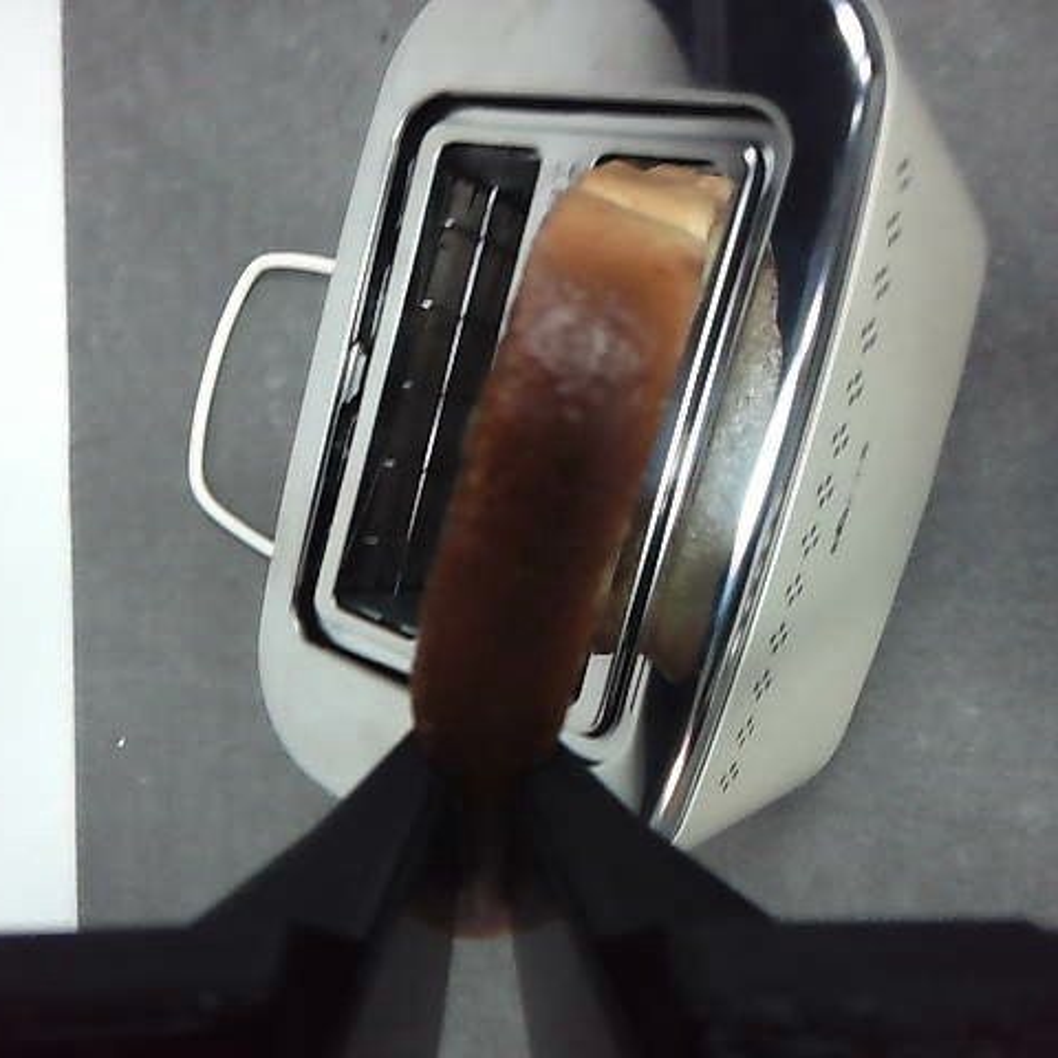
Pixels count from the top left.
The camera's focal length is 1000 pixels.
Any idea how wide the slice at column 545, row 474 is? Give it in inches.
0.7 inches
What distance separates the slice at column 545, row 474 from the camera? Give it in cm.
9.3 centimeters
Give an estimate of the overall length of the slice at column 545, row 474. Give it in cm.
6.6 centimeters
